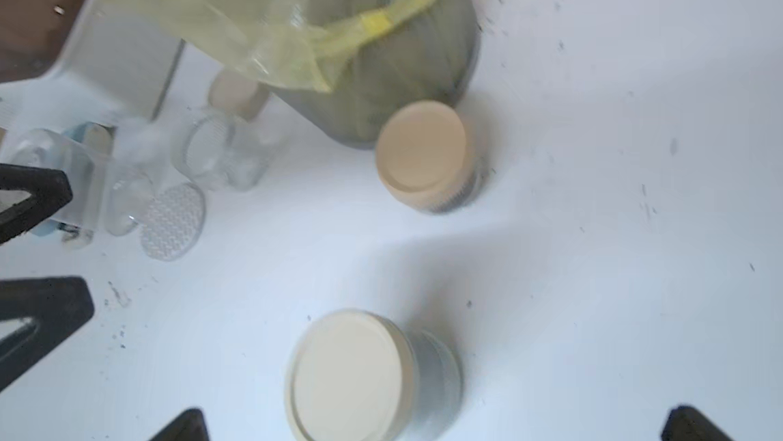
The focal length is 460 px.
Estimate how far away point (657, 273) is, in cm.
35.2
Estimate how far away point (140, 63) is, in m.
0.619
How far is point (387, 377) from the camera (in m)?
0.271
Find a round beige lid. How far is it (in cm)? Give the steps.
Pixel: (350, 379)
Opposite edges: (285, 386), (414, 386)
Apparent size = 414 − 285 = 129 px
Real size ≈ 8.3 cm
Depth = focal length × real size ÷ apparent size = 460 × 8.3 ÷ 129 = 29.6 cm
